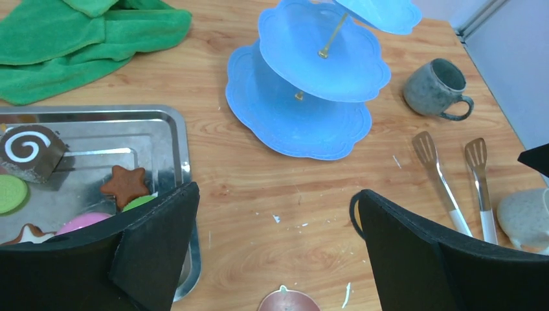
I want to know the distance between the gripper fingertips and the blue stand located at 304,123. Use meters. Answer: 0.330 meters
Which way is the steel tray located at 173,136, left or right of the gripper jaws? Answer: Left
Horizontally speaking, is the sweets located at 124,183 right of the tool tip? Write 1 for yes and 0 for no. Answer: 0
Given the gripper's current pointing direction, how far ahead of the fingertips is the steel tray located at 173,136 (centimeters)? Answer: 19.0 centimeters
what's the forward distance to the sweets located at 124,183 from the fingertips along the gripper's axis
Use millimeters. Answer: 104 millimeters
